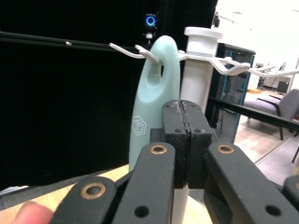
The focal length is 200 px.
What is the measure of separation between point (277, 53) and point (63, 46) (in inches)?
178.10

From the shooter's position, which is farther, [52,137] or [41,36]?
[52,137]

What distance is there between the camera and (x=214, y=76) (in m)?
1.353

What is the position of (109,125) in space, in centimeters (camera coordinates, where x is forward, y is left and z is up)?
(141.5, 26.6, -9.2)

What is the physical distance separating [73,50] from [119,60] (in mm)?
289

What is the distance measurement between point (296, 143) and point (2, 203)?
320.9 centimetres

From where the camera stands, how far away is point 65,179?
4.466 feet

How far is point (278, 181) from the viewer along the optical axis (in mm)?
1768

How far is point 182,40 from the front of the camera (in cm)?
139.7

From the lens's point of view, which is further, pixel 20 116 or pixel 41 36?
pixel 20 116

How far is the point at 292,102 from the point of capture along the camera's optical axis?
8.825 feet

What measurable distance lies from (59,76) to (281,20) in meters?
4.679

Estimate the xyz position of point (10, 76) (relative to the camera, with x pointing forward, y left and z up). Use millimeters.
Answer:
(1004, 644, 168)

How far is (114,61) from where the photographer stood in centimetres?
128.3

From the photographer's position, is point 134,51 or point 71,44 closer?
point 71,44

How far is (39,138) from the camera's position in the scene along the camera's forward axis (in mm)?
1177

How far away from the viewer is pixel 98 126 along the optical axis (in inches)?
53.75
